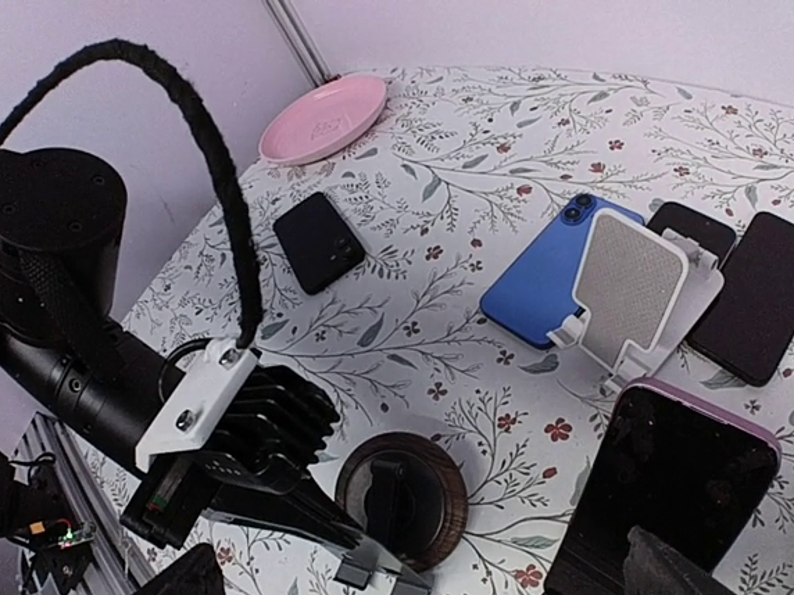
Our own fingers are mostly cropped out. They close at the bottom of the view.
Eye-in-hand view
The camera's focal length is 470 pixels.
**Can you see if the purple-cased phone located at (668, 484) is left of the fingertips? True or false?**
False.

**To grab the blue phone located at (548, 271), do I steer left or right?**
Hmm, right.

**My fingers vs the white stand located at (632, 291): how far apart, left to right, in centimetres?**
It comes to 12.0 cm right.

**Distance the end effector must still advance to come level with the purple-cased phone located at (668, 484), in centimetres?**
About 5.9 cm, forward only.

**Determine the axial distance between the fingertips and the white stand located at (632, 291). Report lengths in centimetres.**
17.1 cm forward.

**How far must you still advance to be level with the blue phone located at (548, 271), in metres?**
0.279 m along the approach axis.

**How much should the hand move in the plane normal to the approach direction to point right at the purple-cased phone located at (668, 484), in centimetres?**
It's 9.8 cm right and 3.8 cm down.

